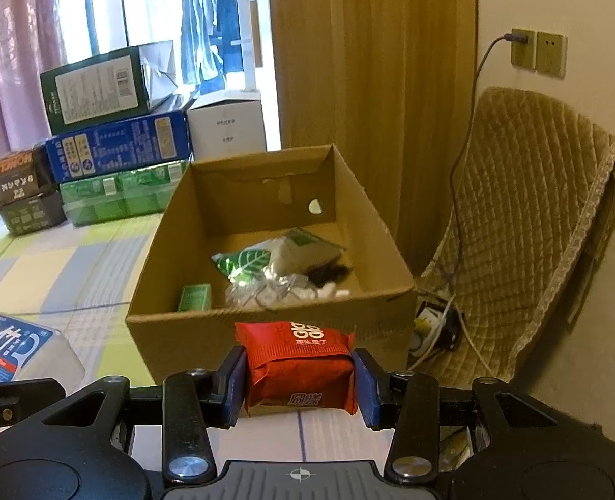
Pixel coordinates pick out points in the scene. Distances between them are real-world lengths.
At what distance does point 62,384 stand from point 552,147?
726mm

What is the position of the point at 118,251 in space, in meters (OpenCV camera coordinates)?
(-0.307, 0.001, 0.565)

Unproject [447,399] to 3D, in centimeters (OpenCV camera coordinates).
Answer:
(3.5, 3.7, 8.6)

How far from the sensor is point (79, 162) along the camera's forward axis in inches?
23.23

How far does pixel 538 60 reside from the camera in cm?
58.2

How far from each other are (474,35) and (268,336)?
93.5cm

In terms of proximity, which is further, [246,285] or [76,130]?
[76,130]

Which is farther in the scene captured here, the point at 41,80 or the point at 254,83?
the point at 254,83

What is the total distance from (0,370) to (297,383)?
0.141 m

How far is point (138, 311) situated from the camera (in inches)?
10.47

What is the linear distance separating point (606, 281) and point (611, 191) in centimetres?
16.5

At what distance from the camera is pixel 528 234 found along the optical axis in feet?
2.078

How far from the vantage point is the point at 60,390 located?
0.451 feet

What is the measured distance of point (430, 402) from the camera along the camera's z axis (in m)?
0.079

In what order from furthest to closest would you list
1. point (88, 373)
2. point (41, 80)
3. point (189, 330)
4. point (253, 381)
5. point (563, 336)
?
point (563, 336) > point (41, 80) > point (88, 373) > point (189, 330) > point (253, 381)

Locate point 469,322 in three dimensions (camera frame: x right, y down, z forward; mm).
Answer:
(382, 167, 829)

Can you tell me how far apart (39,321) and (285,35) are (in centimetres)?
69.4

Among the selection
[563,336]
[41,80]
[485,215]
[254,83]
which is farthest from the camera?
[254,83]

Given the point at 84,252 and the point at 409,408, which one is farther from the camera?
the point at 84,252

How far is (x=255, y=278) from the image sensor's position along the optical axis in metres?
0.386

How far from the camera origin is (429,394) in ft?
0.272

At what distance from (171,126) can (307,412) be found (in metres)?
0.499

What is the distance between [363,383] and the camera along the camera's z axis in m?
0.108
